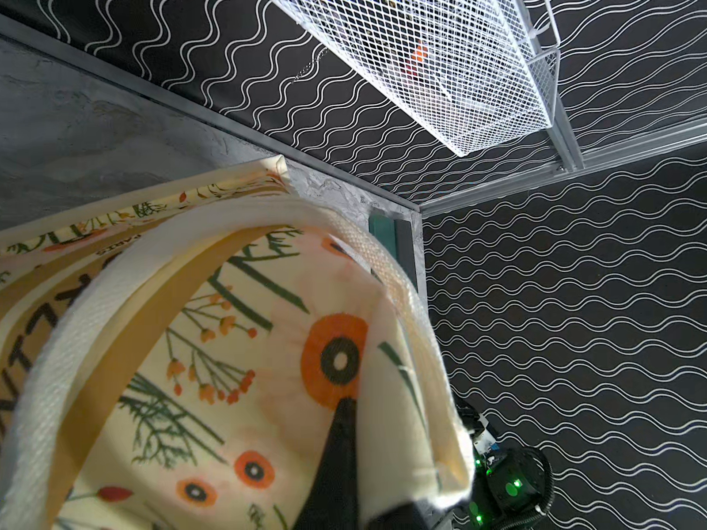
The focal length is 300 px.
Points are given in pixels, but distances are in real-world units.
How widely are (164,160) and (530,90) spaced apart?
43.4cm

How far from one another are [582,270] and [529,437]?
380 mm

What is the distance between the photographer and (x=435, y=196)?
0.88m

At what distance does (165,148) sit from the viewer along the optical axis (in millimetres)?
402

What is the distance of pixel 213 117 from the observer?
1.524 ft

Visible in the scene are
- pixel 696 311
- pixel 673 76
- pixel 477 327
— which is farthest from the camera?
pixel 477 327

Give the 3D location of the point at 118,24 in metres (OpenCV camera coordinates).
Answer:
(-0.271, -0.261, 0.344)

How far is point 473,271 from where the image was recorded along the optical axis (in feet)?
2.71

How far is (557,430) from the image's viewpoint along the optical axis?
65.1 cm

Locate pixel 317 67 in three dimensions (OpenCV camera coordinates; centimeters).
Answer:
(-5.0, -26.4, 41.4)

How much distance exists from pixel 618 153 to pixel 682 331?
1.156ft

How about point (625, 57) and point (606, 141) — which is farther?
point (606, 141)

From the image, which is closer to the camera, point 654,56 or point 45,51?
point 45,51

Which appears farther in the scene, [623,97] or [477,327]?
[477,327]

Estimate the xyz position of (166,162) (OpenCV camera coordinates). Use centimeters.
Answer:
(-24.8, -12.9, 40.1)

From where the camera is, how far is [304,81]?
43.6 cm

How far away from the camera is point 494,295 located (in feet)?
2.55

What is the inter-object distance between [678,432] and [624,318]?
0.640ft

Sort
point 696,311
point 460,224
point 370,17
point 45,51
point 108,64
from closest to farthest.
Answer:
point 370,17, point 45,51, point 108,64, point 696,311, point 460,224

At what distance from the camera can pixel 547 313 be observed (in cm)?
68.7

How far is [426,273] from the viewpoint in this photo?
93.2 cm

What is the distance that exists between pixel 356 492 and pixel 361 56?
255 millimetres

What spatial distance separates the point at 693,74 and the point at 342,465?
2.351ft
